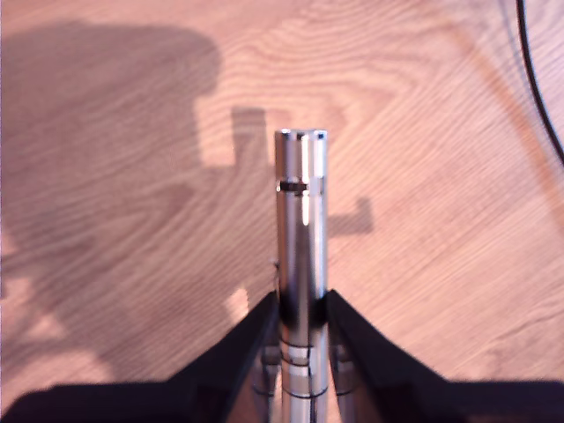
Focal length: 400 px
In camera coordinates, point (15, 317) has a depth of 18.2 cm.
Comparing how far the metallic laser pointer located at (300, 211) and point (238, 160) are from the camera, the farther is point (238, 160).
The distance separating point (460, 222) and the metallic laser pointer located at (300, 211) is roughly 15.2 cm.
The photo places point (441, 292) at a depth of 22.7 cm.
